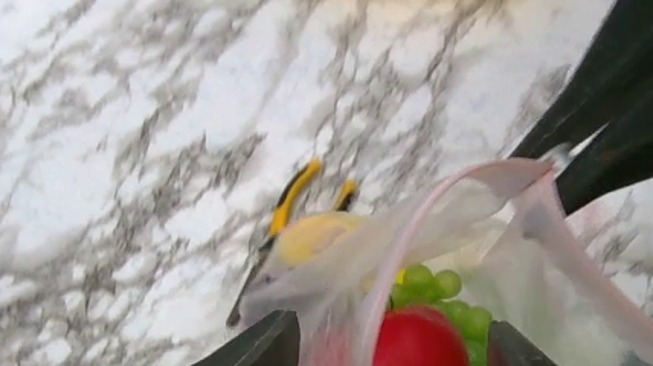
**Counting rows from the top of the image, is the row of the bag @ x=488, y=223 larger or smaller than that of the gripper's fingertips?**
smaller

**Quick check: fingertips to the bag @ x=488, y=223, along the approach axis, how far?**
6.2 centimeters

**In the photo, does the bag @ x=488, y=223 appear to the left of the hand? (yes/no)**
no

